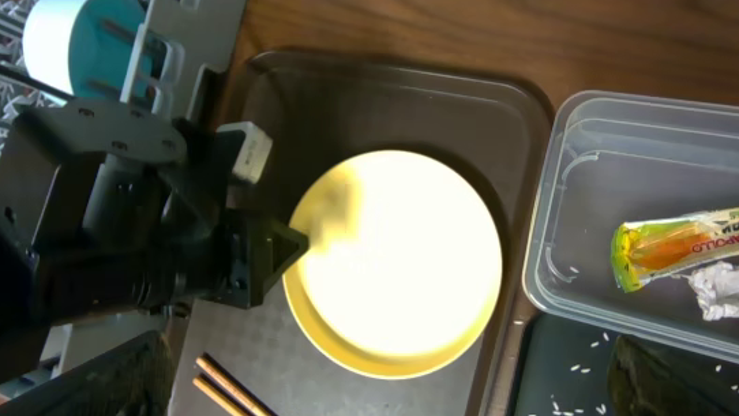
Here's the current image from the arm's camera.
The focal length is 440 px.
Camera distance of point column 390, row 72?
Around 401 mm.
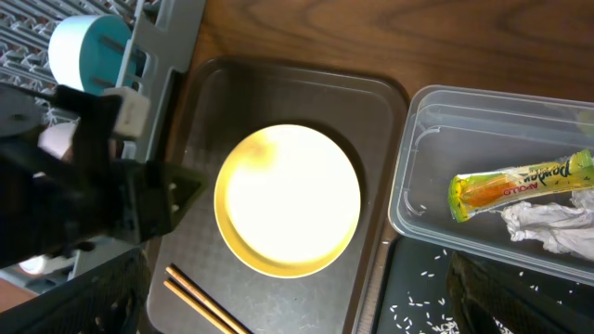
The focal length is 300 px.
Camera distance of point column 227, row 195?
Around 410 mm.
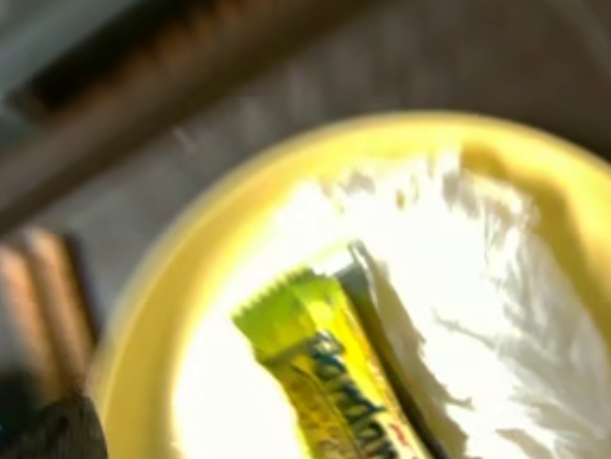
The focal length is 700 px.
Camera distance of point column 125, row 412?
Around 227 mm.
